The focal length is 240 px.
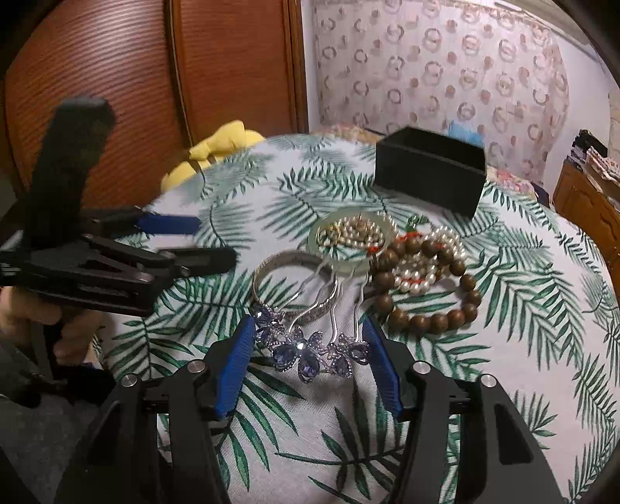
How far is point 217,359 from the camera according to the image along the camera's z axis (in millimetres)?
80

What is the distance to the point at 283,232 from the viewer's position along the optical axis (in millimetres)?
223

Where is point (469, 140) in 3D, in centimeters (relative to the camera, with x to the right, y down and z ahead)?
(129.7, -98.2, 142.3)

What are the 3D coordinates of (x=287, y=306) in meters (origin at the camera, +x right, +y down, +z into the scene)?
(-0.015, 0.031, 0.164)

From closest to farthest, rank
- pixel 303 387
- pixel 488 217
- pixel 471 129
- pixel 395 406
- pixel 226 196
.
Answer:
pixel 395 406 < pixel 303 387 < pixel 488 217 < pixel 226 196 < pixel 471 129

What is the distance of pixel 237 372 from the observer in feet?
0.273

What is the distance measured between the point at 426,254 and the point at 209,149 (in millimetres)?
705

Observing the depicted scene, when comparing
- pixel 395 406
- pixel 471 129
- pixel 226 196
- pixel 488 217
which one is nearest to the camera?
pixel 395 406

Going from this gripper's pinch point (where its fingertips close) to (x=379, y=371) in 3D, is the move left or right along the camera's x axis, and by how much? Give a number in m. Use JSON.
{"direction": "right", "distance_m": 0.027}

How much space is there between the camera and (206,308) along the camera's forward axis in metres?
0.166

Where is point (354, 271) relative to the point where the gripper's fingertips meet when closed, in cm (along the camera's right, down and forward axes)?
(3.4, -2.9, 5.2)

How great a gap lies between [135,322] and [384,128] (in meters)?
2.282

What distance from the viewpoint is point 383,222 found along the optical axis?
8.21 inches

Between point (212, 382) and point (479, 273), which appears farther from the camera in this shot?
point (479, 273)

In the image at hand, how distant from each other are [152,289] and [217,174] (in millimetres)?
304

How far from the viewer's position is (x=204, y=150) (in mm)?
622

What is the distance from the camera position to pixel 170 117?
70.2 centimetres

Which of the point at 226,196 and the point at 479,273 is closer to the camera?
the point at 479,273

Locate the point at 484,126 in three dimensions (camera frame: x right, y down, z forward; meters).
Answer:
(1.433, -1.107, 1.318)

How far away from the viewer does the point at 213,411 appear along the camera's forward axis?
0.197ft

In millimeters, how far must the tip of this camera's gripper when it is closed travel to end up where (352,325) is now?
34

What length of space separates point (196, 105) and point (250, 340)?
1.022 meters

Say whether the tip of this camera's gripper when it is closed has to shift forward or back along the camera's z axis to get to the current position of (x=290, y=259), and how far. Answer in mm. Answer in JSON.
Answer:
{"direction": "forward", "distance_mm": 67}

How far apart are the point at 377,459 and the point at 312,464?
0.033 meters

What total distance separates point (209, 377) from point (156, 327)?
0.118 meters

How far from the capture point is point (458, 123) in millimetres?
1451

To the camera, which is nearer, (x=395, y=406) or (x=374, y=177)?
(x=395, y=406)
